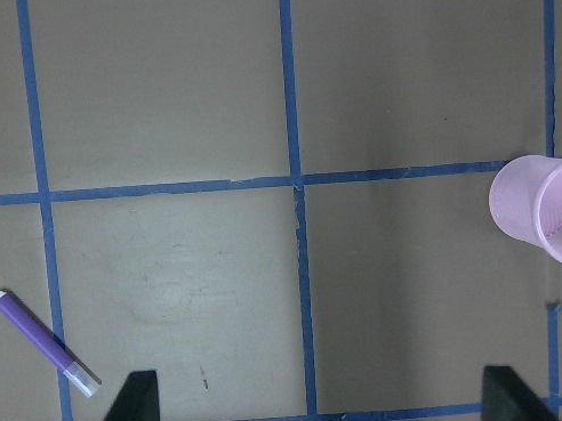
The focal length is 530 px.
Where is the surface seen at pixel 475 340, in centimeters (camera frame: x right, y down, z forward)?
(19.1, 12.8, 52.8)

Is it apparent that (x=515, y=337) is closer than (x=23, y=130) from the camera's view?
No

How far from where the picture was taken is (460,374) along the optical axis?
532 mm

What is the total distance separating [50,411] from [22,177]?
233 mm

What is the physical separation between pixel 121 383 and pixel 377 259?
279 mm

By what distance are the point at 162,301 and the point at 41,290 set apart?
11.7 centimetres

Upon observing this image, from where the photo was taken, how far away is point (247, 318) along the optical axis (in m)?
0.521

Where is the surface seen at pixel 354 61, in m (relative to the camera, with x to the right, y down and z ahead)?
(0.069, -0.140, 0.491)

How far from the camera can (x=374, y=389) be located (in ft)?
1.748

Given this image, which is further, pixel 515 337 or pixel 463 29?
pixel 515 337

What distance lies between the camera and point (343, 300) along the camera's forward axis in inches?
20.49

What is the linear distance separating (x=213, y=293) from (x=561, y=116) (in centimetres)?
37.3

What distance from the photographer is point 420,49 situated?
490 millimetres

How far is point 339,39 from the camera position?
0.488 metres

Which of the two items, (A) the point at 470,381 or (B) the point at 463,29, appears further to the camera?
(A) the point at 470,381

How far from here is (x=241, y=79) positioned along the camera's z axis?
49.1cm

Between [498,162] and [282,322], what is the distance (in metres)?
0.258

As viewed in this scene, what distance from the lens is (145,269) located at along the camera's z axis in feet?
1.684

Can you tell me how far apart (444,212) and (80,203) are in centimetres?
34.9

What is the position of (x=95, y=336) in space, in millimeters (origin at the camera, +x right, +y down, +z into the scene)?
(-181, 123, 521)

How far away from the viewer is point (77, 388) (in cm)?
52.8
